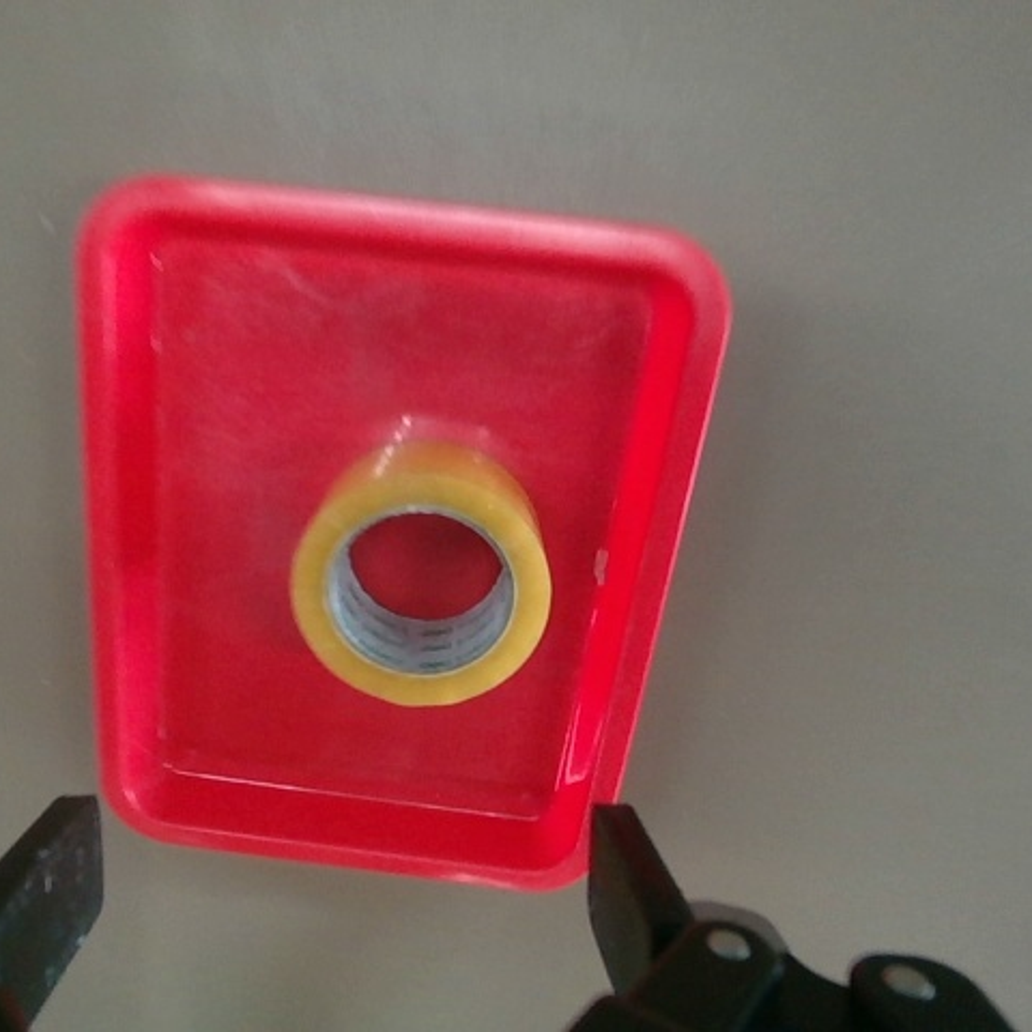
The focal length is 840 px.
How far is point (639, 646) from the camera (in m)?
0.39
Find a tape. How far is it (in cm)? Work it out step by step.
Position in the image: (409, 661)
Edges: (420, 441), (420, 706)
Apparent span = 706 - 441 = 265 px
Physical span ≈ 12.1 cm
Depth = focal length × physical span / apparent span = 840 × 12.1 / 265 = 38.4 cm
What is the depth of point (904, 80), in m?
0.32
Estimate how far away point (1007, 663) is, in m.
0.41
